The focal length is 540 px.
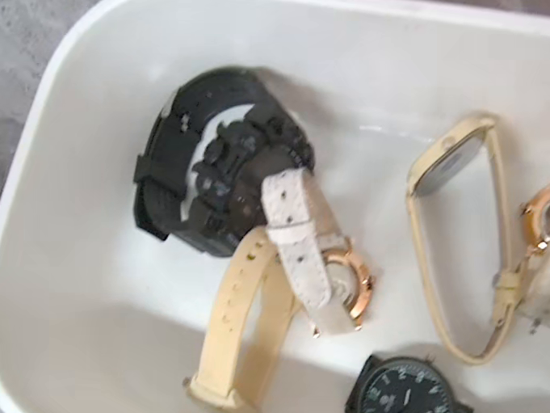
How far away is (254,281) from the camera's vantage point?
0.195 meters

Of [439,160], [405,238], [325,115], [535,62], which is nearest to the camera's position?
[535,62]

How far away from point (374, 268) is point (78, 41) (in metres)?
0.142

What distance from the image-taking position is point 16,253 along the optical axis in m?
0.222

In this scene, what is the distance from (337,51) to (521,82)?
0.070 metres

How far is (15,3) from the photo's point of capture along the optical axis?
35.4 centimetres

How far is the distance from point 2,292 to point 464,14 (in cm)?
19.0

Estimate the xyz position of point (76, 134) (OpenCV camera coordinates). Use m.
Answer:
(-0.077, -0.024, 0.238)

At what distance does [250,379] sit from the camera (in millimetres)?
216

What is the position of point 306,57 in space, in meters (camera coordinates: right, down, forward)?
(0.014, -0.053, 0.228)

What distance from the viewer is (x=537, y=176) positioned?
0.707 ft

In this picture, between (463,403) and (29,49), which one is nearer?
(463,403)

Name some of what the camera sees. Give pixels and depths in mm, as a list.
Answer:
- storage box (30, 263): 227 mm

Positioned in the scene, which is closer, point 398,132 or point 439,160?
point 439,160

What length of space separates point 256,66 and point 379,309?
0.109 metres

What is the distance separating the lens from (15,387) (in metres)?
0.201

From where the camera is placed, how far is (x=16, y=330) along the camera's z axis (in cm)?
21.9

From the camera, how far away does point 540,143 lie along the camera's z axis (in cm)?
20.9
